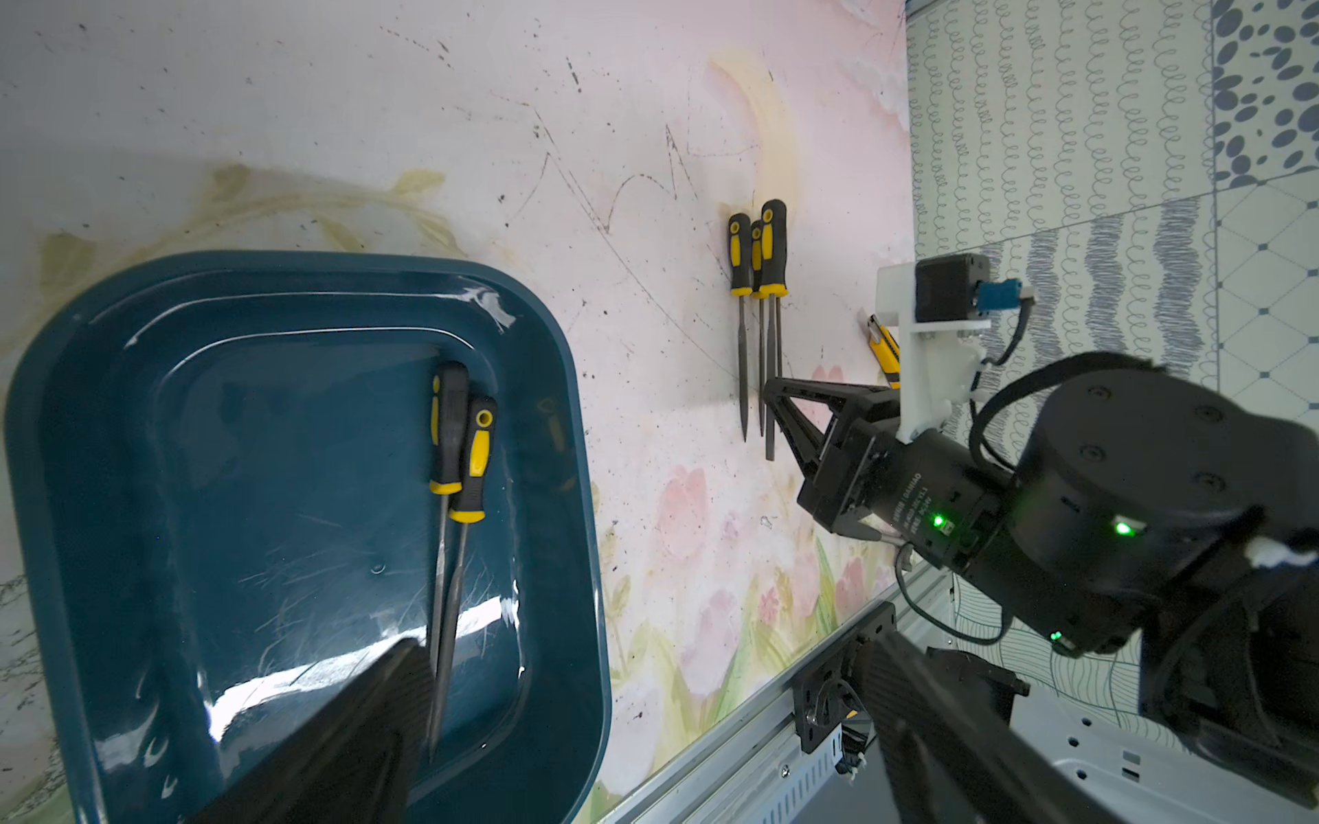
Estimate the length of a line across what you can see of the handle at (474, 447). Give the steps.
Actual size ≈ 6.1 cm
Opposite edges: (466, 523), (481, 397)
Size in pixels = sqrt((481 - 466)^2 + (523 - 397)^2) = 127 px
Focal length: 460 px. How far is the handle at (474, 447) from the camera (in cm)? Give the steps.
Depth = focal length * actual size / size in pixels = 460 * 6.1 / 127 = 22.1 cm
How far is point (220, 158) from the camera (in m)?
0.190
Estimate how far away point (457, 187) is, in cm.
25.0
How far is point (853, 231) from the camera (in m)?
0.524
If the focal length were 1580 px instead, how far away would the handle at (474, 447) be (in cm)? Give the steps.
Depth = focal length * actual size / size in pixels = 1580 * 6.1 / 127 = 75.9 cm
